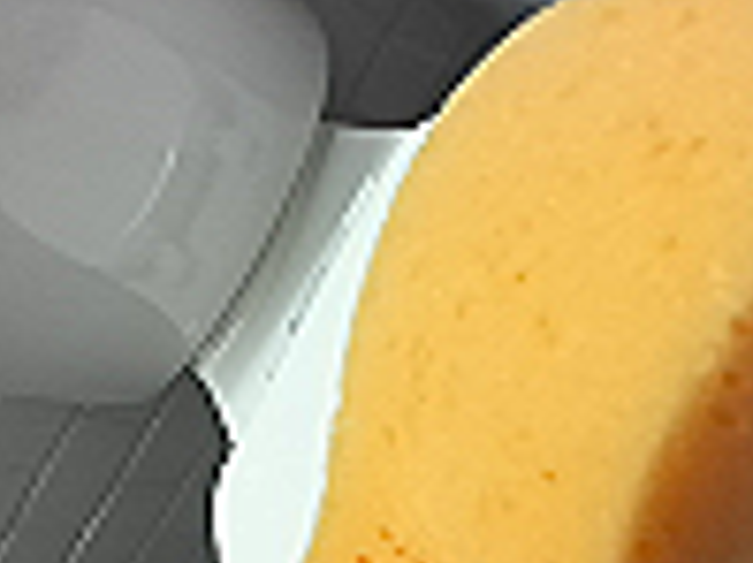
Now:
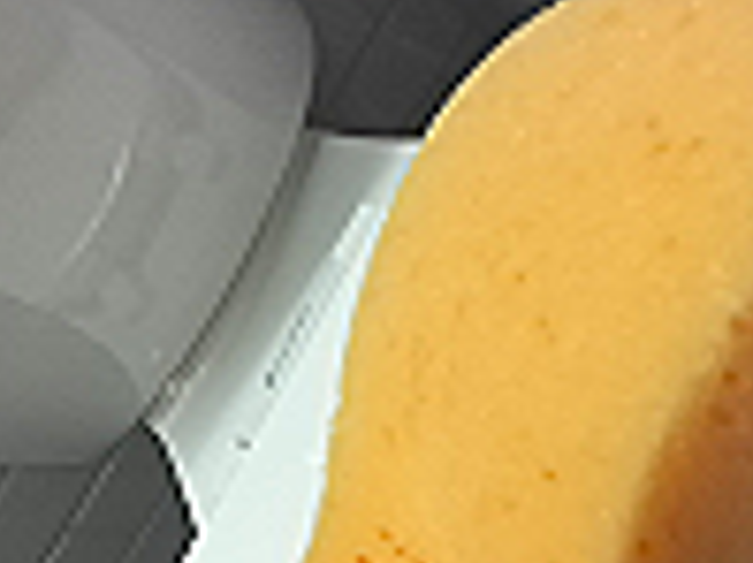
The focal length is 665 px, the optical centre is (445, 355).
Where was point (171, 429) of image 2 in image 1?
[214, 376]
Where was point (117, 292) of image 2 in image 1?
[168, 257]
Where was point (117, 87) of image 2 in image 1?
[169, 91]
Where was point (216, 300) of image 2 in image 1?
[247, 265]
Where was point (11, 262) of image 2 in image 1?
[87, 232]
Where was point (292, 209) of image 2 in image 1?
[309, 188]
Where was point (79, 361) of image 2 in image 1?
[138, 315]
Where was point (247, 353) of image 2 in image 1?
[272, 308]
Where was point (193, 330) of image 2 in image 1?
[229, 290]
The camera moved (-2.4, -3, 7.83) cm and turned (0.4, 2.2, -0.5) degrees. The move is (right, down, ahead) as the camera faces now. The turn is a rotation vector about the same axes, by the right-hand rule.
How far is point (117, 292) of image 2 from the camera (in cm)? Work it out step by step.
In image 1: (168, 257)
Lens distortion: small
Without the rotation = (168, 257) rotated by (-0.4, -2.2, 0.5) degrees = (139, 258)
Disparity in y = 258 − 292 = -34 px
Pixels from centre = 258 − 355 = -97 px
Depth = (focal length × move down − pixels from centre × move ahead) / disparity = (665 × (-3) − (-97) × 7.83) / (-34) = (-1995 − (-759.51)) / (-34) = -1235.49 / (-34) = 36.3 cm
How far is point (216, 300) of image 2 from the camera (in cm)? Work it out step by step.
In image 1: (247, 265)
Lens distortion: small
Without the rotation = (247, 265) rotated by (-0.4, -2.2, 0.5) degrees = (220, 267)
Disparity in y = 267 − 300 = -33 px
Pixels from centre = 267 − 355 = -88 px
Depth = (focal length × move down − pixels from centre × move ahead) / disparity = (665 × (-3) − (-88) × 7.83) / (-33) = (-1995 − (-689.04)) / (-33) = -1305.96 / (-33) = 39.6 cm
